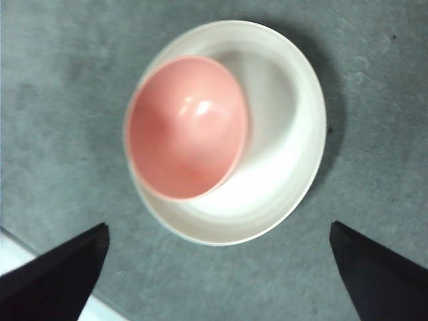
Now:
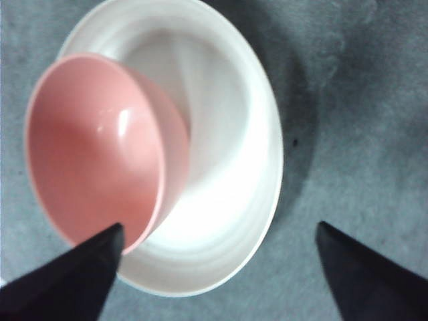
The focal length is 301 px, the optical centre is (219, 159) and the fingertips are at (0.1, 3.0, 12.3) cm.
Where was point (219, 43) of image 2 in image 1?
[280, 61]
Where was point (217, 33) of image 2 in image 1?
[280, 54]
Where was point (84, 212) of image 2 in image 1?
[161, 175]
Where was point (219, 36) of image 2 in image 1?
[282, 56]
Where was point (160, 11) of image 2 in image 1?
[237, 37]
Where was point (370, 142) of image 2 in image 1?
[384, 129]
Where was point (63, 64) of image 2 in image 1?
[173, 62]
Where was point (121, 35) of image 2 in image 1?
[202, 53]
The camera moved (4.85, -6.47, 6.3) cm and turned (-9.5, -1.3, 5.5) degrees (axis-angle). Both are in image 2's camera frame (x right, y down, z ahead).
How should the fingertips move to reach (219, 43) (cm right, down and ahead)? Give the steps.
Match in image 1: (280, 61)
Lens distortion: small
Corrected for the turn = (280, 61) rotated by (9.5, 1.3, -5.5) degrees = (279, -5)
Parallax in x = 279 - 219 = 60 px
Pixels from centre = 279 - 219 = 60 px
Depth = (focal length * move right - pixels from centre * move ahead) / parallax = (301 * 4.85 - 60 * 6.3) / 60 = (1459.85 - 378) / 60 = 1081.85 / 60 = 18.0 cm
Right of the camera = (x - centre x) * depth / focal length = (219 - 219) * 18.0 / 301 = 0.0 cm
Down from the camera = (y - centre y) * depth / focal length = (43 - 159) * 18.0 / 301 = -6.9 cm
Offset = (right, down, depth) - fingertips = (0.0, -6.9, 18.0) - (0.1, 3.0, 12.3) = (-0.1, -9.9, 5.7) cm
Between the fingers? no
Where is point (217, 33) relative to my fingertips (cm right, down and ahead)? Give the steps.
Match in image 1: (280, 54)
Lens distortion: small
Corrected for the turn = (280, 54) rotated by (9.5, 1.3, -5.5) degrees = (278, -13)
Parallax in x = 278 - 217 = 61 px
Pixels from centre = 278 - 219 = 59 px
Depth = (focal length * move right - pixels from centre * move ahead) / parallax = (301 * 4.85 - 59 * 6.3) / 61 = (1459.85 - 371.7) / 61 = 1088.15 / 61 = 17.8 cm
Right of the camera = (x - centre x) * depth / focal length = (217 - 219) * 17.8 / 301 = -0.1 cm
Down from the camera = (y - centre y) * depth / focal length = (33 - 159) * 17.8 / 301 = -7.5 cm
Offset = (right, down, depth) - fingertips = (-0.1, -7.5, 17.8) - (0.1, 3.0, 12.3) = (-0.2, -10.5, 5.5) cm
Between the fingers? no
